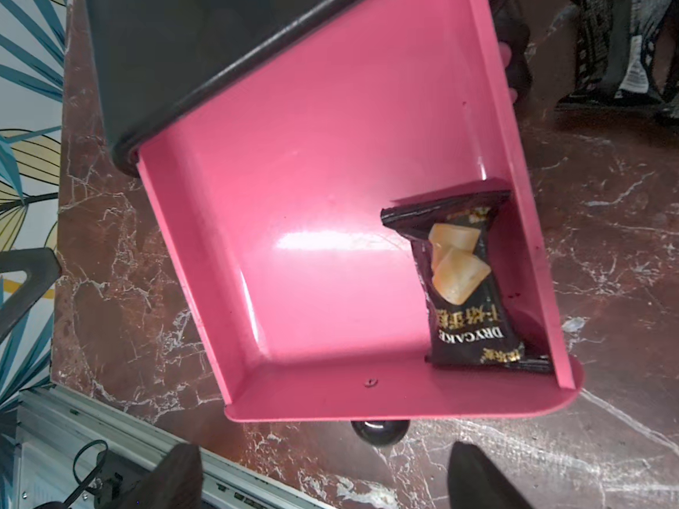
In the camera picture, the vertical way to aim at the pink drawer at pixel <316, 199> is up.
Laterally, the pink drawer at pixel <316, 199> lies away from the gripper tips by 4 mm to the left.
